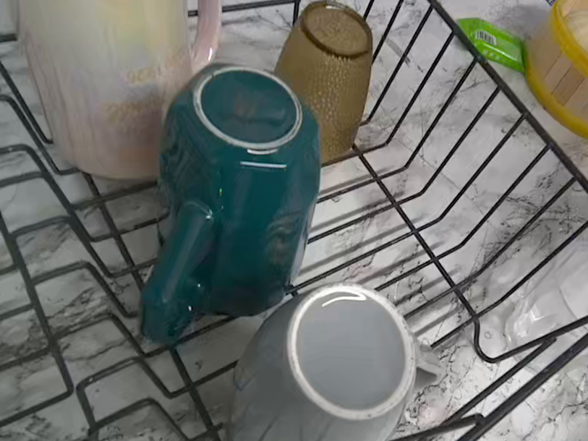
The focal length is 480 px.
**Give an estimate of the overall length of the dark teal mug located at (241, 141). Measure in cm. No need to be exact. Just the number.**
12

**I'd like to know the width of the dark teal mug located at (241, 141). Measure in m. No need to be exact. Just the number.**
0.07

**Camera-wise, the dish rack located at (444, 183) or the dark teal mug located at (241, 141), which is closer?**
dark teal mug

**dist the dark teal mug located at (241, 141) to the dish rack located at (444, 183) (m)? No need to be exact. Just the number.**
0.25

